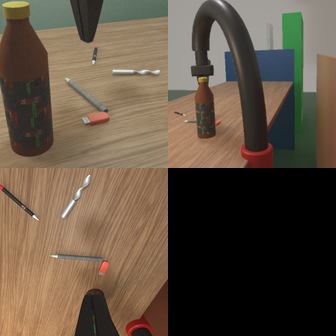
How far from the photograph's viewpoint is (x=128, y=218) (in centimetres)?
21.9

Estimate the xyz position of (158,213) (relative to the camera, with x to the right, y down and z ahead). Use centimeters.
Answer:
(18.2, -9.5, 21.5)

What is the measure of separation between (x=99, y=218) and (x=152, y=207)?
0.416 feet

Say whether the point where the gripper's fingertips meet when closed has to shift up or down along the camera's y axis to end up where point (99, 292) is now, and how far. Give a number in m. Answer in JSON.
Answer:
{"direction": "down", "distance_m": 0.055}

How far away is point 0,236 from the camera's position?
230 millimetres

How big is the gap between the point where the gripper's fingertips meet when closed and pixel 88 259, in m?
0.114

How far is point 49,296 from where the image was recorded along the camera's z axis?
29.0 centimetres

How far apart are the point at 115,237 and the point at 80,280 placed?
162 mm

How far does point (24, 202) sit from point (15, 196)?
0.021 metres

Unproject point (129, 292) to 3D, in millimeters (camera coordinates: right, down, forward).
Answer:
(149, 134, 288)

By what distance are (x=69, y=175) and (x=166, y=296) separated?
2.171 ft

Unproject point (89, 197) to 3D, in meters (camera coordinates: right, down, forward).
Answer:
(0.014, -0.127, 0.204)

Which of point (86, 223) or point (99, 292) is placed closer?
point (86, 223)

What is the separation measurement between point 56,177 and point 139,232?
0.237 m

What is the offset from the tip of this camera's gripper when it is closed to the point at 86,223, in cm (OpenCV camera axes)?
(-0.6, -14.1, 8.6)

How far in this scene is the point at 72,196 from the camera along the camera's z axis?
20.3cm

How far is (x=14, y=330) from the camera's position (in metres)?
0.337

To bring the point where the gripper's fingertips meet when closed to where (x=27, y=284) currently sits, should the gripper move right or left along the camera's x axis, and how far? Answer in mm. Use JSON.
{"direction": "left", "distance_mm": 187}

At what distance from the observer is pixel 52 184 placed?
196mm

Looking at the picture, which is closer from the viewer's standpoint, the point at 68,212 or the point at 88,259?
the point at 68,212

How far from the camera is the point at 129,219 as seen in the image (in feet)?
0.720

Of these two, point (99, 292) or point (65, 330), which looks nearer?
point (99, 292)

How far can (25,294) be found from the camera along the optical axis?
28.7 cm

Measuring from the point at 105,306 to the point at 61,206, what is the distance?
27.4cm

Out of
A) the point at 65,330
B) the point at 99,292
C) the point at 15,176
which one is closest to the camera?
the point at 15,176

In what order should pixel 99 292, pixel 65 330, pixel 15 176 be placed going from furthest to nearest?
pixel 65 330, pixel 99 292, pixel 15 176

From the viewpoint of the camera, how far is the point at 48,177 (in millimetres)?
192
